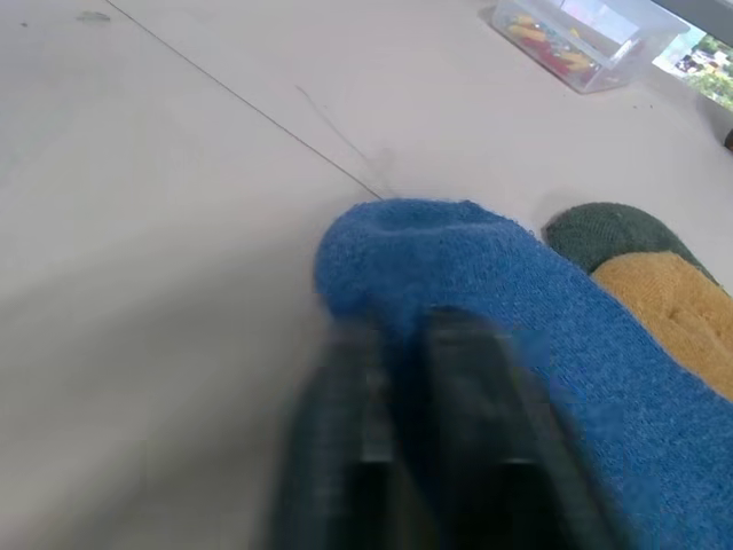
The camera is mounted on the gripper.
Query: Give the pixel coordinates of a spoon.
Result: Not in frame.
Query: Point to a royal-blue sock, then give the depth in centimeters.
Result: (482,287), 10.1 cm
